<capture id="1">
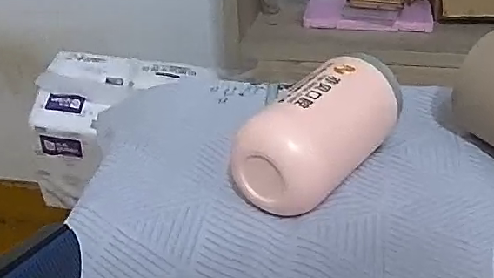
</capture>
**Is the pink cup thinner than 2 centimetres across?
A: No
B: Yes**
A

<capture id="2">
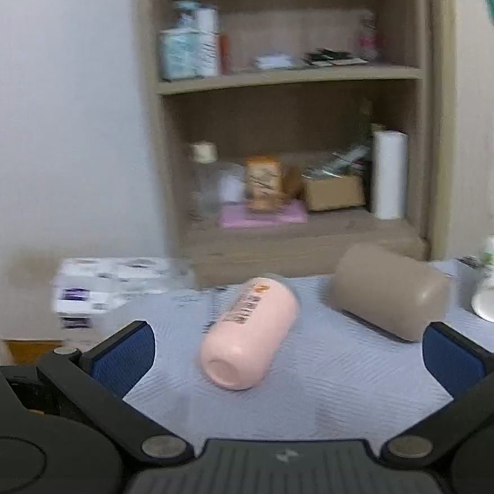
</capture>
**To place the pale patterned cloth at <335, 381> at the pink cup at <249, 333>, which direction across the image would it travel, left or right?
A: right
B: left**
B

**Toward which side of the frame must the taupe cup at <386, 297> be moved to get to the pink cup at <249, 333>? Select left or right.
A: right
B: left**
B

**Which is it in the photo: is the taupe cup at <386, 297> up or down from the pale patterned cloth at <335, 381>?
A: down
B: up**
B

